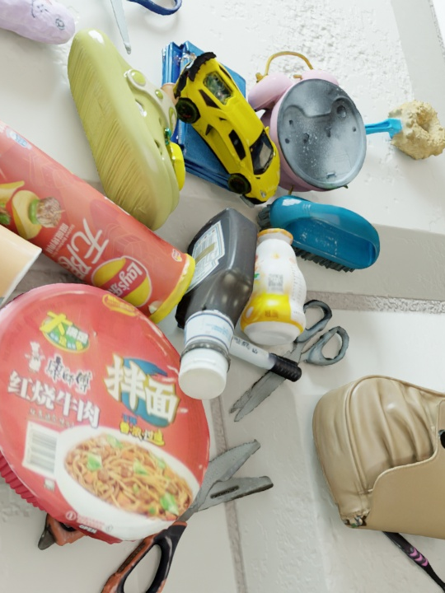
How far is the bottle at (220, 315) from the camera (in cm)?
63.2
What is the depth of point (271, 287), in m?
0.689
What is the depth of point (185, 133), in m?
0.738
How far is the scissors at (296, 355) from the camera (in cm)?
73.7
